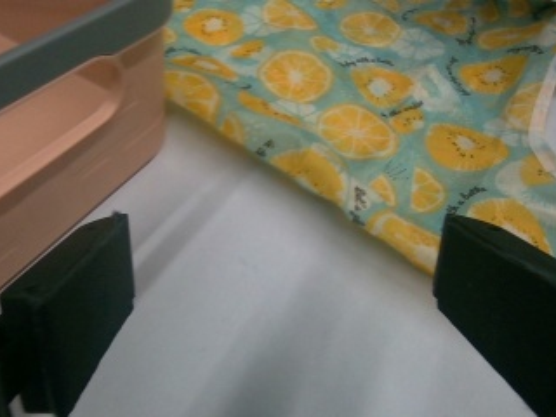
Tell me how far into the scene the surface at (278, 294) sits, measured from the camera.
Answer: 169 mm
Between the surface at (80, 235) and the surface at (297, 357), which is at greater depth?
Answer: The surface at (297, 357)
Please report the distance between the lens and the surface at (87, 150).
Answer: 148 mm
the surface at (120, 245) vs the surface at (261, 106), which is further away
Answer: The surface at (261, 106)
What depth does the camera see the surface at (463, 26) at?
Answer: 327 mm
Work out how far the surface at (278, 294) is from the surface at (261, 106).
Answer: 105 mm
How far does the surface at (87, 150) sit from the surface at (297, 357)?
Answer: 120 mm
